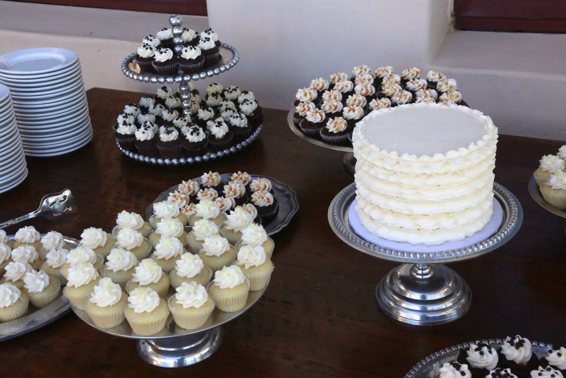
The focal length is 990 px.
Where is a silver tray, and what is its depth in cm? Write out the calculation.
Position in the image: (279, 194)
Opposite edges: (151, 201), (298, 206)
Size in the image = √((298 - 151)² + (206 - 201)²) = 147 px
True size ≈ 27.8 cm
Distance from the camera = focal length · true size / size in the image = 990 · 27.8 / 147 = 187.2 cm
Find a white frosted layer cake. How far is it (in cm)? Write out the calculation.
Position in the image: (425, 172)
Opposite edges: (356, 191), (494, 152)
Size in the image = √((494 - 356)² + (191 - 152)²) = 143 px
True size ≈ 21.8 cm
Distance from the camera = focal length · true size / size in the image = 990 · 21.8 / 143 = 150.9 cm
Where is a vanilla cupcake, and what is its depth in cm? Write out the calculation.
Position in the image: (107, 304)
Opposite edges: (106, 328), (108, 277)
Size in the image = √((108 - 106)² + (328 - 277)²) = 51 px
True size ≈ 7.4 cm
Distance from the camera = focal length · true size / size in the image = 990 · 7.4 / 51 = 143.6 cm
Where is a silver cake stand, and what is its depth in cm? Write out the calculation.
Position in the image: (177, 337)
Opposite edges: (84, 321), (262, 295)
Size in the image = √((262 - 84)² + (321 - 295)²) = 180 px
True size ≈ 28.2 cm
Distance from the camera = focal length · true size / size in the image = 990 · 28.2 / 180 = 155.1 cm
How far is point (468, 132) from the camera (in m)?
1.53
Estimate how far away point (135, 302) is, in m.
1.44
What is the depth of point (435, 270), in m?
1.65
